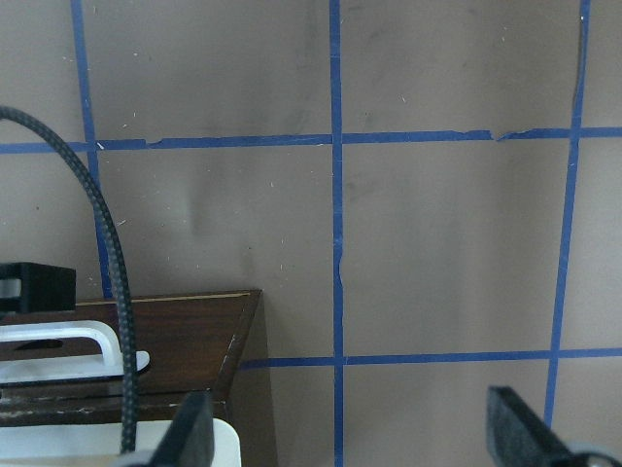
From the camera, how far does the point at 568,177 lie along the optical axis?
1.508ft

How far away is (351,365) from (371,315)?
0.062 m

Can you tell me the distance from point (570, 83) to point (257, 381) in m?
0.446

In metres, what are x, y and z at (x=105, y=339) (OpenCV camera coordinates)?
(-0.149, 0.075, 0.325)

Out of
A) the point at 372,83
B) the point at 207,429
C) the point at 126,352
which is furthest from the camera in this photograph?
the point at 372,83

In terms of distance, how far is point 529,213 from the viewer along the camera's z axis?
467mm

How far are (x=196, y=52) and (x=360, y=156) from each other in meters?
0.186

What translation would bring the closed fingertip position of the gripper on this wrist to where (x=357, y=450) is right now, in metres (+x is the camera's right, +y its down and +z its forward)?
(0.040, 0.192, 0.361)

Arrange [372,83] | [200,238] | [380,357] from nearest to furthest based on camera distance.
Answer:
[372,83] → [200,238] → [380,357]

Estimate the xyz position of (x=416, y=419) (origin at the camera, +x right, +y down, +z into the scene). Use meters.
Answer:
(0.119, 0.211, 0.515)

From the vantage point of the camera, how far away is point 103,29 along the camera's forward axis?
0.425 meters

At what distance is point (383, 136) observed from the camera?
449 millimetres

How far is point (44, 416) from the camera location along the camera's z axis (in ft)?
0.892

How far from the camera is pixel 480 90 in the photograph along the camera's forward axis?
0.441 meters

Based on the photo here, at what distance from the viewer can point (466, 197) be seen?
0.462 meters

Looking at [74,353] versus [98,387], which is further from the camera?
[74,353]

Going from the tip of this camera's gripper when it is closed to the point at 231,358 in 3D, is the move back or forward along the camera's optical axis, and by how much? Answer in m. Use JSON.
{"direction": "forward", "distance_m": 0.171}

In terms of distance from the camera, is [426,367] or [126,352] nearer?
[126,352]

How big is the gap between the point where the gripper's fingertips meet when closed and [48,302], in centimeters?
18.9

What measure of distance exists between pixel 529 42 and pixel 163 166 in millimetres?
376

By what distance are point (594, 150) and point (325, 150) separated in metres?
0.272

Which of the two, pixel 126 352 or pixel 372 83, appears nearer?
pixel 126 352

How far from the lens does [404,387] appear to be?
506 mm

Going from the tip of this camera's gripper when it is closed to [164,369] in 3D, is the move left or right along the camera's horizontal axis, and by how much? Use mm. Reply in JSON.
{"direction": "left", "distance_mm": 119}

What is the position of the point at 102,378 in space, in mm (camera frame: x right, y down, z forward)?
(-145, 99, 311)

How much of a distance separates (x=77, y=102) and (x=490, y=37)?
1.325 feet

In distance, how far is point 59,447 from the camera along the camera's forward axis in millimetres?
270
